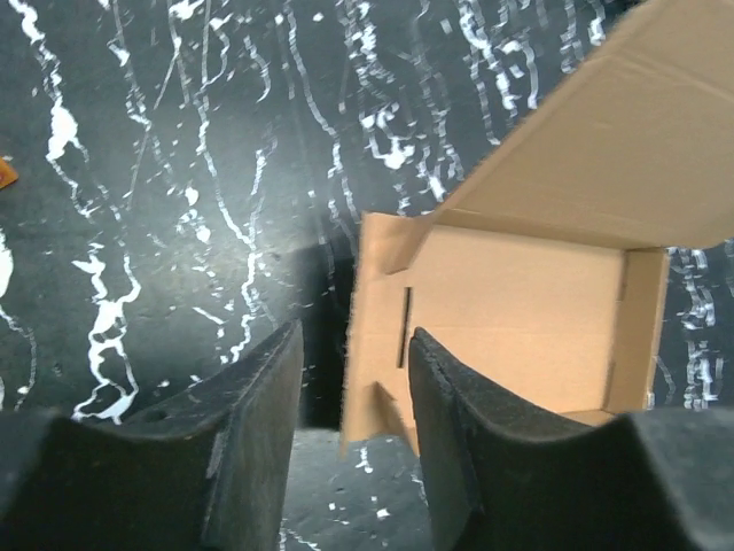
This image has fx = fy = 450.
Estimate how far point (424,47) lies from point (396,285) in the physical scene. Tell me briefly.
Roughly 0.19 metres.
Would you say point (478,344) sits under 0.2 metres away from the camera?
No
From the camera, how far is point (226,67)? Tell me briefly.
I'd estimate 0.26 metres.
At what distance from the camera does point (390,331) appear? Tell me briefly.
Close to 0.25 metres.
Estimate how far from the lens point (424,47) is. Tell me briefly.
0.32 metres.
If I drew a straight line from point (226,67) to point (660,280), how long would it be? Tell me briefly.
Looks like 0.32 metres.
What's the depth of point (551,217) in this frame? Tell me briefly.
It's roughly 0.26 metres from the lens.
